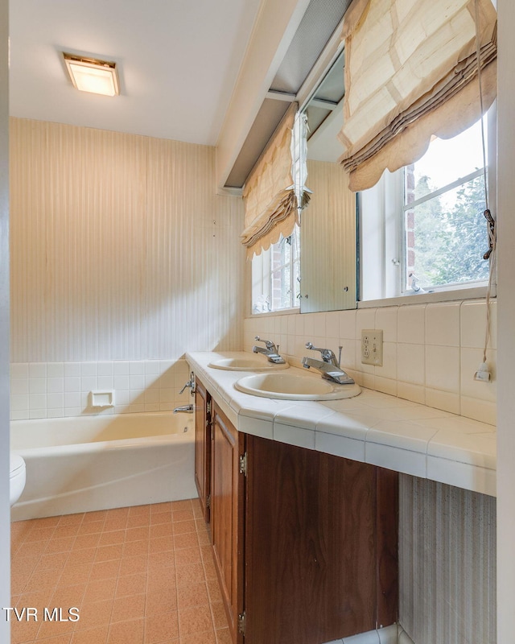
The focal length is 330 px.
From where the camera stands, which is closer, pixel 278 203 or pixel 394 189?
pixel 394 189

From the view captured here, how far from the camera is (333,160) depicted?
1.50 meters

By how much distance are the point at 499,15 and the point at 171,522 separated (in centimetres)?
225

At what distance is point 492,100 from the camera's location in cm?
71

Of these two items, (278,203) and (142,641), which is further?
(278,203)

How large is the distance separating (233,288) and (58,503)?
1.94 meters

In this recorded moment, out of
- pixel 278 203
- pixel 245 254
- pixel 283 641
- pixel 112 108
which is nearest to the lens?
pixel 283 641

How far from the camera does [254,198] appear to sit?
242 cm

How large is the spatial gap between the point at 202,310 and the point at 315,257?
141cm

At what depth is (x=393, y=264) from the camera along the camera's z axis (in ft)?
4.06

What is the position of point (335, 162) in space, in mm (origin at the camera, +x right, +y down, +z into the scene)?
(352, -716, 1463)

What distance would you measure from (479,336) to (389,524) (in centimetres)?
69

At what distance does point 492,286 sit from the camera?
0.76 m

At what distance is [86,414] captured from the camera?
8.30 ft

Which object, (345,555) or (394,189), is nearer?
(345,555)

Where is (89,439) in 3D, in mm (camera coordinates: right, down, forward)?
(-1278, 898, 2484)

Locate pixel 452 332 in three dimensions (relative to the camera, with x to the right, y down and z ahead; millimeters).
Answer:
(506, 26, 846)

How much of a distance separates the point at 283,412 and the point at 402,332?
1.54 ft

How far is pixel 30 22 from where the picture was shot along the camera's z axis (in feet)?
5.44

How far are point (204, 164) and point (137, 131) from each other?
572 mm

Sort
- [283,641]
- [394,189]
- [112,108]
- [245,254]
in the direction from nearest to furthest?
[283,641], [394,189], [112,108], [245,254]

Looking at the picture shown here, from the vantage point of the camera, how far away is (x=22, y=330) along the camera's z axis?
7.94 ft

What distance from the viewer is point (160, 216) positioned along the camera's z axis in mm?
2707
